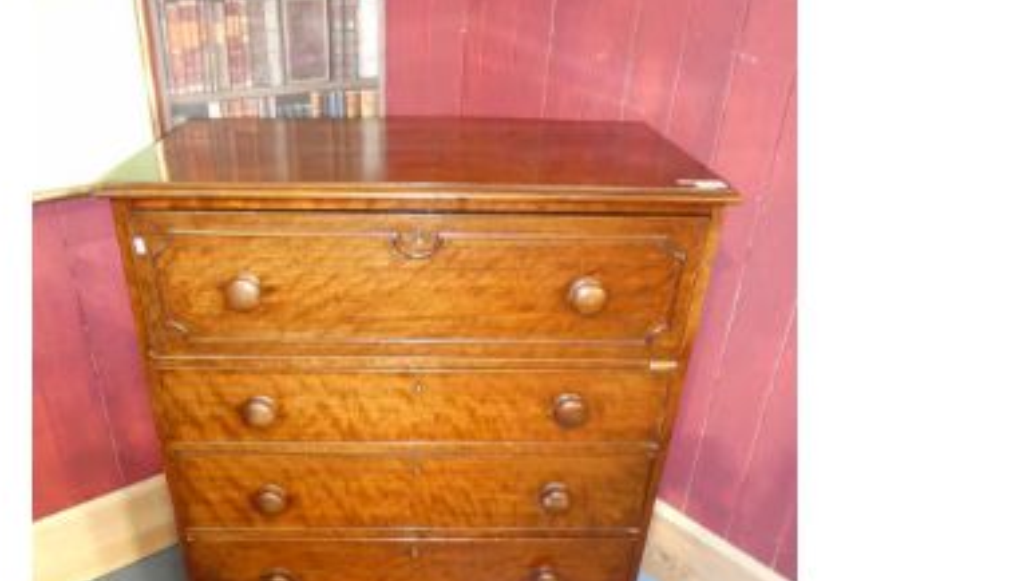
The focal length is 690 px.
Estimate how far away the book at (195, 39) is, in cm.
163.6
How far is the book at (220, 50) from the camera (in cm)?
165.7
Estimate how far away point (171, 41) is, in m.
1.606
